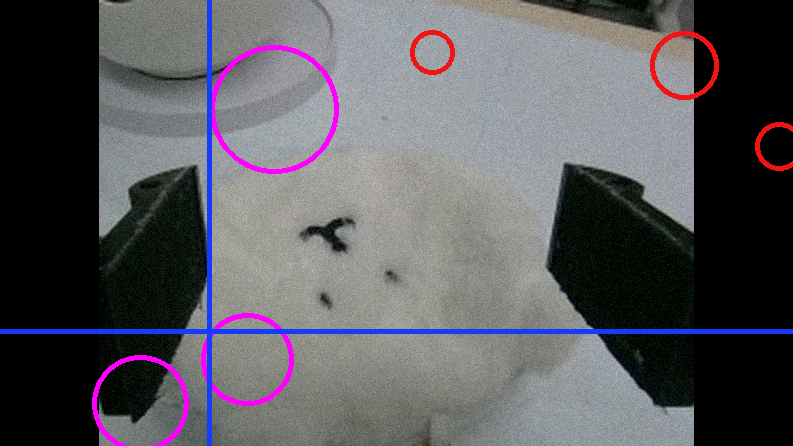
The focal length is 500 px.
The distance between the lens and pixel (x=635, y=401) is 183 millimeters.
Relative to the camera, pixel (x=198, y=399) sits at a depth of 157 millimeters.
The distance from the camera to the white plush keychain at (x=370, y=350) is 173 millimeters.
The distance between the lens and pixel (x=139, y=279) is 76 millimeters.
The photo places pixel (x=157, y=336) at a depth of 81 millimeters.
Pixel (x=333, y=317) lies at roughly 180 millimeters from the camera.
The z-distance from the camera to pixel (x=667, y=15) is 1656 millimeters.
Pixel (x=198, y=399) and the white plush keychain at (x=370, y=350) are 59 millimeters apart.
